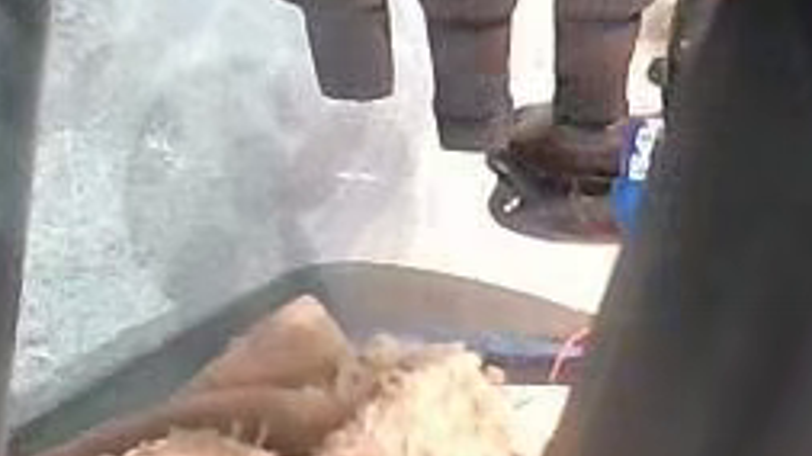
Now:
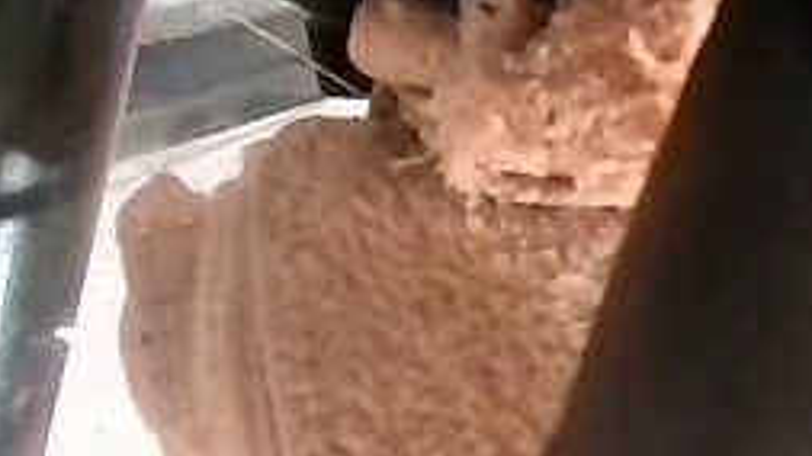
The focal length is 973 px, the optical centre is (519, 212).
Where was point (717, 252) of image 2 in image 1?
on the gripper
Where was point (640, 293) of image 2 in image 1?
on the gripper
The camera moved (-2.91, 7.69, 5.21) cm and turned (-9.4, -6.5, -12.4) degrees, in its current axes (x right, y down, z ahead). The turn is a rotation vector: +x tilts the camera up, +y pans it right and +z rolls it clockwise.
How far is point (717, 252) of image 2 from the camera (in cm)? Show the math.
In image 1: it moves with the camera, so can't triangulate
Depth by eye ≈ 6.4 cm
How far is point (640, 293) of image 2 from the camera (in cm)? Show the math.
In image 1: it moves with the camera, so can't triangulate
Depth by eye ≈ 7.1 cm
